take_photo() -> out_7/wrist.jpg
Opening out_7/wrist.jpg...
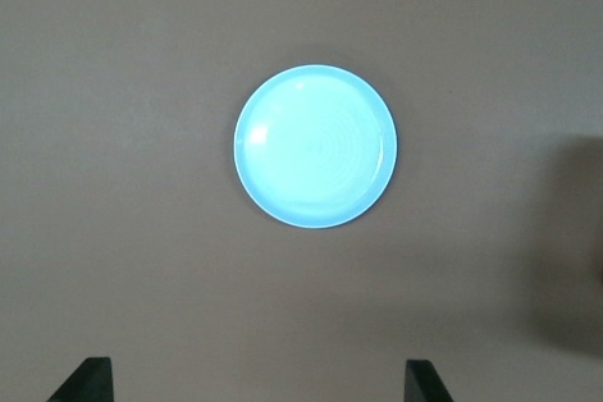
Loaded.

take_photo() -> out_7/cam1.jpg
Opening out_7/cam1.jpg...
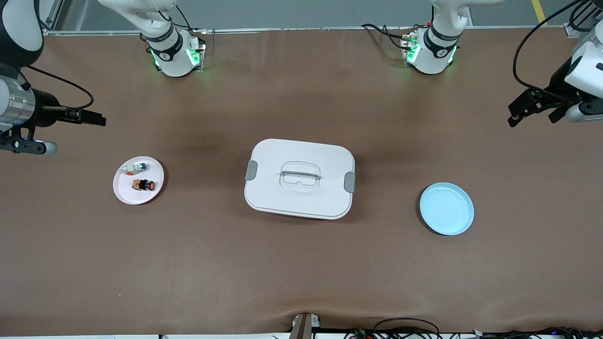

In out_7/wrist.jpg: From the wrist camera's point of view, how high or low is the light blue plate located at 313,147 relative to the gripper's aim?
Up 8.6 cm
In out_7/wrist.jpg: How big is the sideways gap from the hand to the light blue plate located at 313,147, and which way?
Right 3.8 cm
